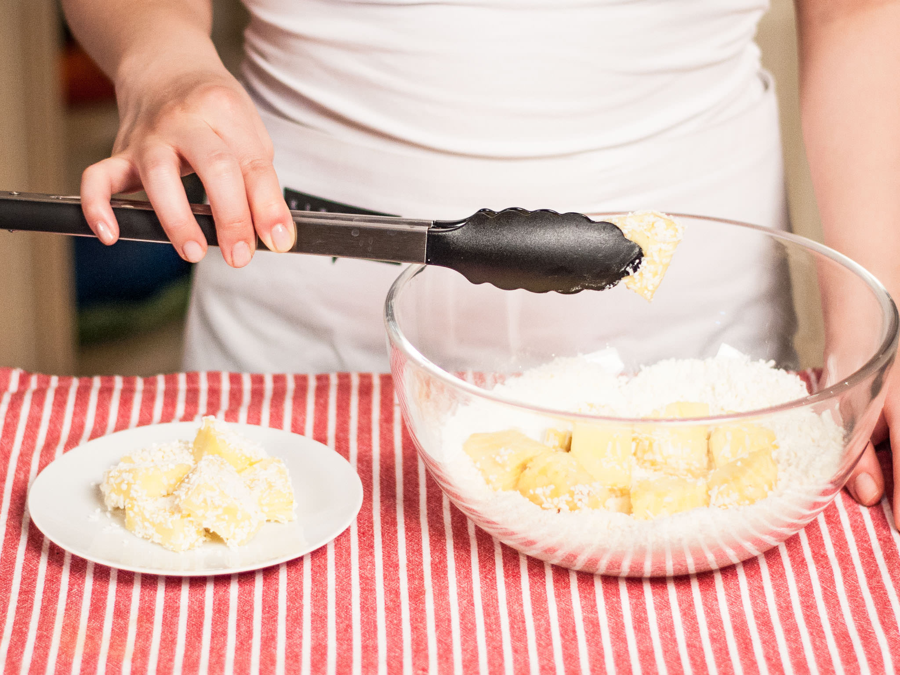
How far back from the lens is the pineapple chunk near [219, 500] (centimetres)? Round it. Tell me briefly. It's 67 cm away.
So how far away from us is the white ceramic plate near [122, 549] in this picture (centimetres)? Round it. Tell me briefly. I'd say 67 cm.
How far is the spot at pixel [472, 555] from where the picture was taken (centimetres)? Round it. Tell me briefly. I'd estimate 71 cm.
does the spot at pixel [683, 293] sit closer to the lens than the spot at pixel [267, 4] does Yes
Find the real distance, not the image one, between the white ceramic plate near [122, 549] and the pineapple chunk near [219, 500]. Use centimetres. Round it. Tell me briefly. Best guess: 5 cm.
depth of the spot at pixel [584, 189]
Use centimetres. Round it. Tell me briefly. The camera is 97 cm from the spot at pixel [584, 189].
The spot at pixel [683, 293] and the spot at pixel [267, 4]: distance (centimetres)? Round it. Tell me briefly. About 37 cm apart.
